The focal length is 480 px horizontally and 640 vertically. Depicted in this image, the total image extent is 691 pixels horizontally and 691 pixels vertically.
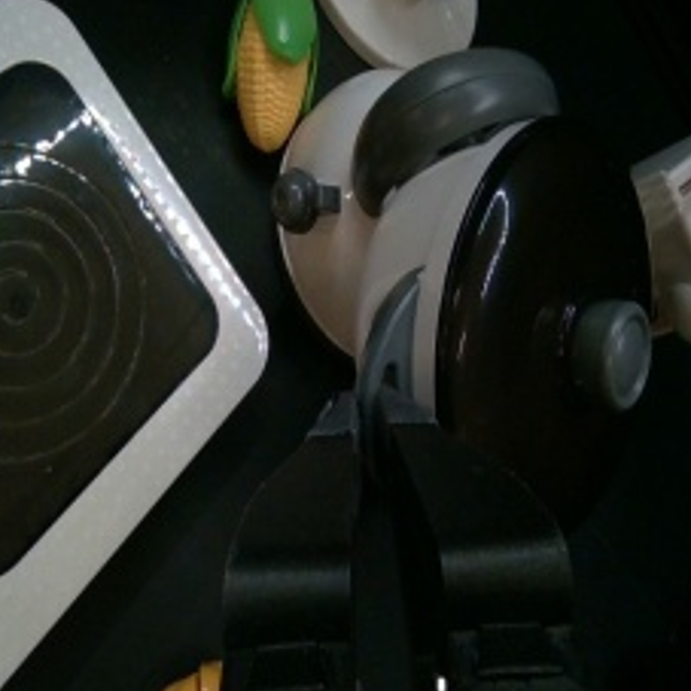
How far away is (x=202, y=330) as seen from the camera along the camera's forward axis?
0.20 m

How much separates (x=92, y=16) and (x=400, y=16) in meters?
0.18

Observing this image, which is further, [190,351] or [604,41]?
[604,41]

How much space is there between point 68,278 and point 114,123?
0.05 meters

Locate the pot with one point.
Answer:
[458, 226]

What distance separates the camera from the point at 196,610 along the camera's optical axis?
20.6cm

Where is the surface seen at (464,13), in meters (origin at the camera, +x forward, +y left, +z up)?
(0.328, -0.082, 0.171)

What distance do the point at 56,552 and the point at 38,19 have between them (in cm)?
15.8

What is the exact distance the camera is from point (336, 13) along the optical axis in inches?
11.35

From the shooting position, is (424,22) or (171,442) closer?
(171,442)

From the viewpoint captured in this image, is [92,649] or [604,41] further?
[604,41]

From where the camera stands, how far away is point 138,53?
243mm

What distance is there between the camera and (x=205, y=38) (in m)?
0.26

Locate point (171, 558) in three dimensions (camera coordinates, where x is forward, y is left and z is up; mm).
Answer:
(206, 75, -69)

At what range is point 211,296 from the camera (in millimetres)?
206

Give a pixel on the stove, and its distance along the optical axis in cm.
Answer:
[77, 302], 18.4 cm

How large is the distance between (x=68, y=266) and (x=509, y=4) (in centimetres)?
35.7

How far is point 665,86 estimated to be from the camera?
0.48m

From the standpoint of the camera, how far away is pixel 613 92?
428 millimetres
